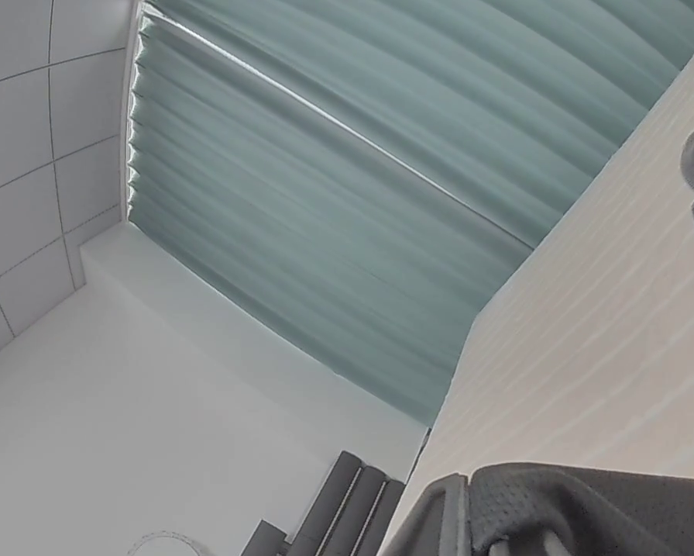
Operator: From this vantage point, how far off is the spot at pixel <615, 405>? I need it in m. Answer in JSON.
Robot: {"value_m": 0.42}
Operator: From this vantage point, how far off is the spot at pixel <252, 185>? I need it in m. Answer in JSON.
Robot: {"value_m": 2.34}
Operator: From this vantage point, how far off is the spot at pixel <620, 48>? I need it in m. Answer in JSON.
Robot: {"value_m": 1.10}
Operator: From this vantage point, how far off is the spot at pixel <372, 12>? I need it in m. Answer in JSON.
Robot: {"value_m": 1.50}
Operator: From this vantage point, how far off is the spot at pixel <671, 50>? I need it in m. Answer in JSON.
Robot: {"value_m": 1.00}
